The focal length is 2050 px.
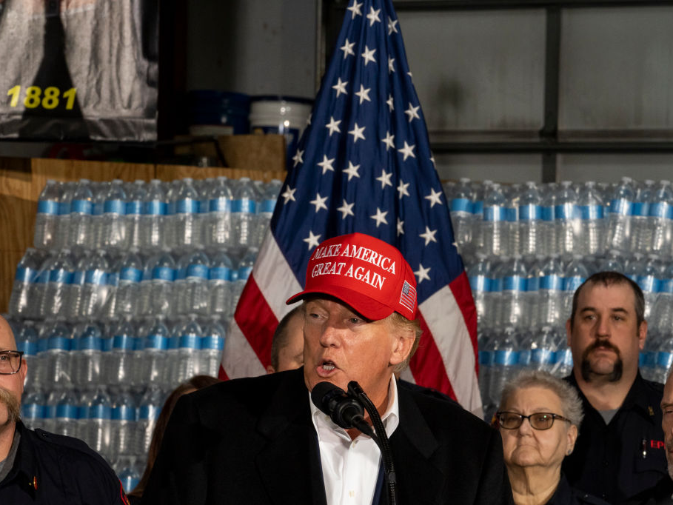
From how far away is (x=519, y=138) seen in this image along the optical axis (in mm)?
21096

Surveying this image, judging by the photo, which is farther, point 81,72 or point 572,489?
point 81,72

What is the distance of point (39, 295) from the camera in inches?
585

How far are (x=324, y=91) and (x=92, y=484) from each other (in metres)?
5.09

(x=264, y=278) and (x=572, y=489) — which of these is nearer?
(x=572, y=489)

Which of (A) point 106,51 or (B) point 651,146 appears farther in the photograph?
(B) point 651,146

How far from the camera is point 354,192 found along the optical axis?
11.4m

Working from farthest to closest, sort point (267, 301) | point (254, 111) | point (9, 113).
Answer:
1. point (254, 111)
2. point (9, 113)
3. point (267, 301)

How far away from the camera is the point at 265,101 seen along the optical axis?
19537 mm

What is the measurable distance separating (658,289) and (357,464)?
8280 millimetres

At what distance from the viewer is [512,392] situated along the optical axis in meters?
8.80

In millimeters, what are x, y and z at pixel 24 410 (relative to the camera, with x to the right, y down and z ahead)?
(-2216, 1124, 14569)

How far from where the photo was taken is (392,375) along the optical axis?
18.5 ft

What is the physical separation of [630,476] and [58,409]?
5925 mm

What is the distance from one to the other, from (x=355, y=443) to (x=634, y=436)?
4.64 m

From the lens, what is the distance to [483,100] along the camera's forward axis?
21265 millimetres

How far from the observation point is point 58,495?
6935 millimetres

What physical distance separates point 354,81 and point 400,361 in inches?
250

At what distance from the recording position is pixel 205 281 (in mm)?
14228

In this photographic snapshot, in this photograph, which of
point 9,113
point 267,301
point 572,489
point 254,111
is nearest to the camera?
point 572,489

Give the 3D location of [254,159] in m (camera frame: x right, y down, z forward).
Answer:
(-0.68, -0.77, 16.94)

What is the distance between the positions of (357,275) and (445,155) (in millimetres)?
16056

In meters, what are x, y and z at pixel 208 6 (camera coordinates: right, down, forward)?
(-1.42, -2.73, 22.70)
